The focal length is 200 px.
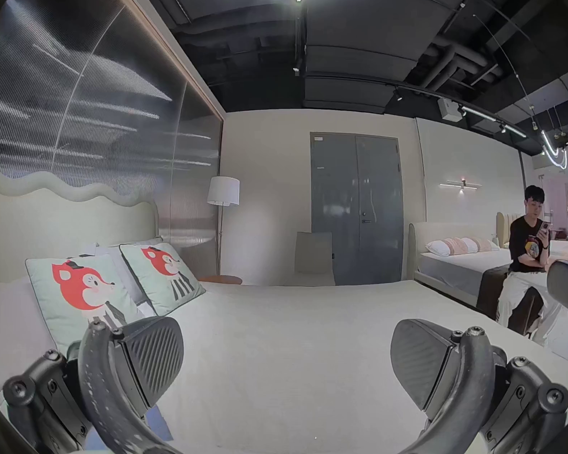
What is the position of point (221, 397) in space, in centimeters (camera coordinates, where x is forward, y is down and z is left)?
(37.0, 41.5, 15.4)

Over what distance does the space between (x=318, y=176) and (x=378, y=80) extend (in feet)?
5.279

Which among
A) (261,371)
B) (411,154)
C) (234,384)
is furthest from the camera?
(411,154)

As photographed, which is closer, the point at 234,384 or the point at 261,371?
the point at 234,384

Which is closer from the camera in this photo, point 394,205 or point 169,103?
point 169,103

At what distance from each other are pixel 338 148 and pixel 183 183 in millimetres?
2200

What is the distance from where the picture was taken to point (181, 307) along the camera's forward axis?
0.911 m

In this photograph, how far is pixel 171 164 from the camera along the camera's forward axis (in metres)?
1.721

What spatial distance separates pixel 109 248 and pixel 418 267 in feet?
11.099

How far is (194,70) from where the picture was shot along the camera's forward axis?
5.743ft

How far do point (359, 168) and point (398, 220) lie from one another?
1.009 m

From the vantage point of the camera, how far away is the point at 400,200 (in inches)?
110.62

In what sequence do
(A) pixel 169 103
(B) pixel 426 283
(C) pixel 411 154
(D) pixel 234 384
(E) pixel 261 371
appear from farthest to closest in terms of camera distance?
(C) pixel 411 154
(B) pixel 426 283
(A) pixel 169 103
(E) pixel 261 371
(D) pixel 234 384

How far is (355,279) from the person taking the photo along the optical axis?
9.435 ft

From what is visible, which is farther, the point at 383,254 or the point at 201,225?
the point at 383,254

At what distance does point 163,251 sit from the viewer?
40.93 inches

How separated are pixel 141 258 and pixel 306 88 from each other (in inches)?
109.53

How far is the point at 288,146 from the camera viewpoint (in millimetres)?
2903

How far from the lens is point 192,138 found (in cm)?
208.0

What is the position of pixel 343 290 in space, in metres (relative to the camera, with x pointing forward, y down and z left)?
(1.210, 0.401, -0.372)

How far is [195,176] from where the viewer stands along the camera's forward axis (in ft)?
7.363

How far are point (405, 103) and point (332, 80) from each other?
5.489 feet

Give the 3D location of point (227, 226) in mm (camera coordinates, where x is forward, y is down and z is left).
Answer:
(2956, -10, 838)
